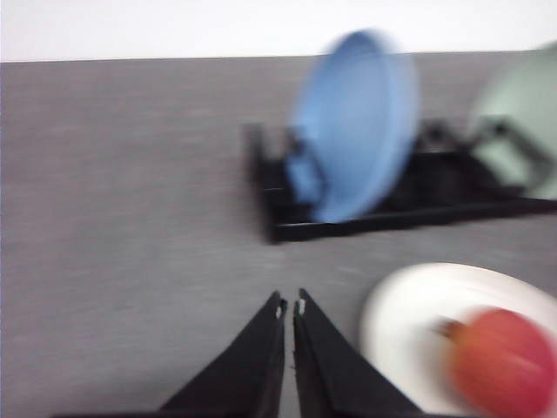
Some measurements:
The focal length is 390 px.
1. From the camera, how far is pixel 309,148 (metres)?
0.481 metres
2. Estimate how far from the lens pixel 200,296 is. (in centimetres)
36.9 centimetres
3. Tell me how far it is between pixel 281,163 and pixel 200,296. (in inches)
7.5 inches
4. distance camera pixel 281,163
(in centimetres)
48.0 centimetres
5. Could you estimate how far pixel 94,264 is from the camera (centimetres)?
38.7 centimetres
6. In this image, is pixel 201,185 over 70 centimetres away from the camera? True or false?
False
